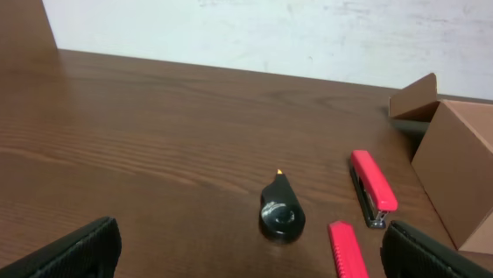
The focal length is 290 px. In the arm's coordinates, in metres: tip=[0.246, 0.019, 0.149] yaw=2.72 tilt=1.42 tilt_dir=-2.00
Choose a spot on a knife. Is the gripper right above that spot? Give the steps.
Knife: at (349, 256)
Spot straight below the gripper: below the picture
Error right in the picture ≈ 0.099 m
Error up in the picture ≈ 0.087 m
Picture right, in the arm's axes = (cos(yaw), sin(yaw)) = (cos(2.72), sin(2.72)) = (-0.912, 0.409)
Picture up, in the arm's axes = (-sin(yaw), cos(yaw)) = (-0.409, -0.912)
Move = error right · picture right + error up · picture up = 0.099 · (-0.912, 0.409) + 0.087 · (-0.409, -0.912) = (-0.126, -0.039) m
Goal = tip + move = (0.246, 0.019) + (-0.126, -0.039) = (0.120, -0.020) m
Distance to move = √((-0.126)² + (-0.039)²) = 0.132 m
Lined up (within 0.02 m)? 0.132 ≥ 0.02, so no
